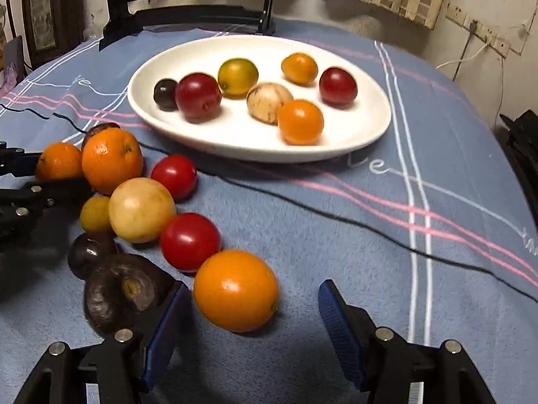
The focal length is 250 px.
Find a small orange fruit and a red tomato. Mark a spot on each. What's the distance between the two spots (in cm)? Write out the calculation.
Small orange fruit: at (234, 287), depth: about 9.9 cm
Red tomato: at (189, 239), depth: about 11.8 cm
Gap across the image: about 3.0 cm
Depth gap = 11.8 - 9.9 = 1.9 cm
Distance = sqrt(gap across the image^2 + depth gap^2) = sqrt(3.0^2 + 1.9^2) = 3.6 cm
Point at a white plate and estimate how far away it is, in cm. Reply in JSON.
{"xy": [202, 58], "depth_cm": 26.4}
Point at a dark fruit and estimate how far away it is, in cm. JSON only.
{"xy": [198, 95], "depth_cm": 17.7}
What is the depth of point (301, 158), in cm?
15.3
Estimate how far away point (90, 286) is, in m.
0.093
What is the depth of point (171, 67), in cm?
24.2
